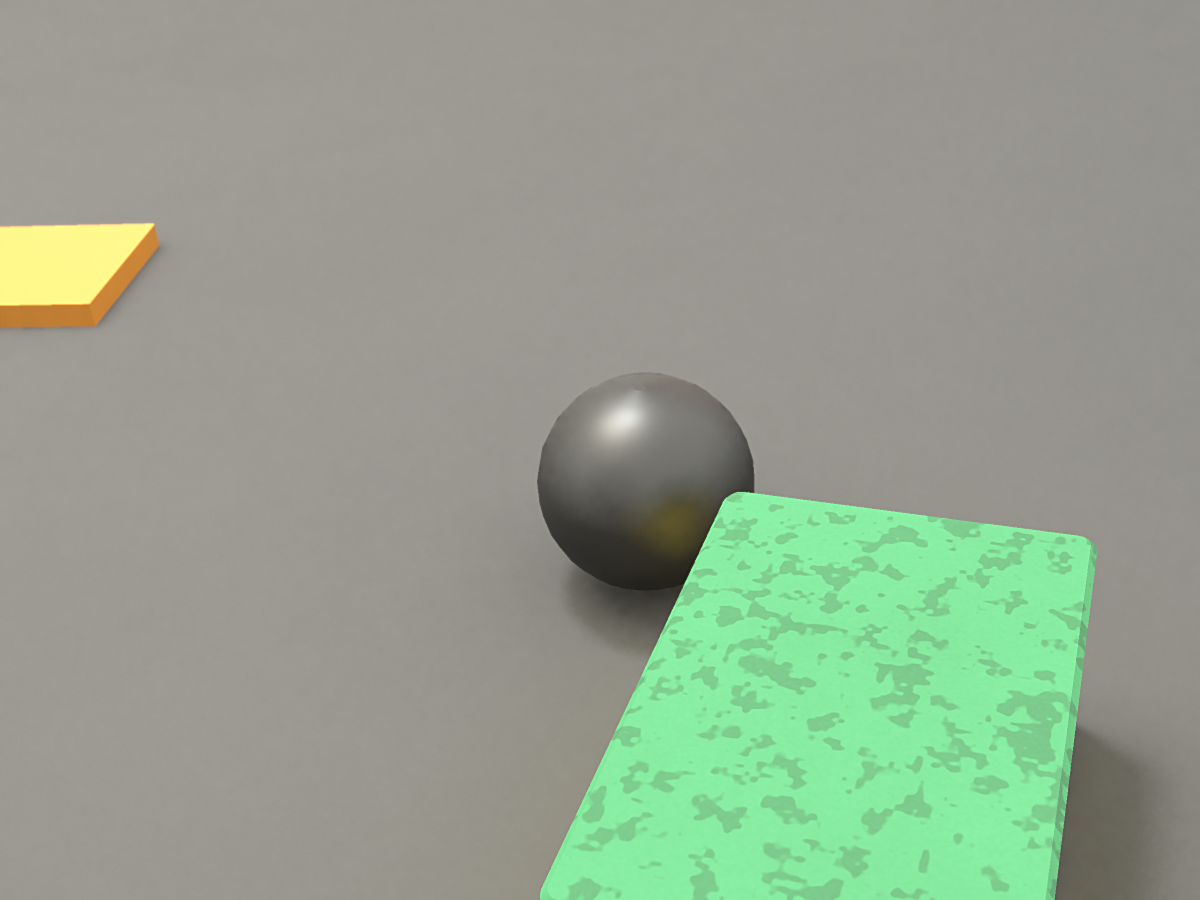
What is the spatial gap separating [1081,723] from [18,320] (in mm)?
283

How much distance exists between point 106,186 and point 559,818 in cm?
31.1

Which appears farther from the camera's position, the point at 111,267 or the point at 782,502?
the point at 111,267

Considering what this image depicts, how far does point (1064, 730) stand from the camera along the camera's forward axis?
19.8 centimetres

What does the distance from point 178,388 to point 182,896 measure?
6.33 inches

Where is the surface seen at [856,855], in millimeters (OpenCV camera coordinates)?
(30, 48, 183)

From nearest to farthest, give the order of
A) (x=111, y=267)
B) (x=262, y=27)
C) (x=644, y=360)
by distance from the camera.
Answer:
(x=644, y=360) < (x=111, y=267) < (x=262, y=27)

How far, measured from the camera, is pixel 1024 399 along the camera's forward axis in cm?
33.6

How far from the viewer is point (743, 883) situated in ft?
0.59

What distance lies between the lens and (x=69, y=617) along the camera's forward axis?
0.29m

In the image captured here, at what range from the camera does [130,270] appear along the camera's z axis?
1.372 feet

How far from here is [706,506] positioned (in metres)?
0.27

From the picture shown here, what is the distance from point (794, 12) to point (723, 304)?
0.23m

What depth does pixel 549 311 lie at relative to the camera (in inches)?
15.21

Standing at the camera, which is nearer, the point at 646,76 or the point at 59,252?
the point at 59,252

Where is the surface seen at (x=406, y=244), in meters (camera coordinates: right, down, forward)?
(-0.053, -0.057, 0.426)

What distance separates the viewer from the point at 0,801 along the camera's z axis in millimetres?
253
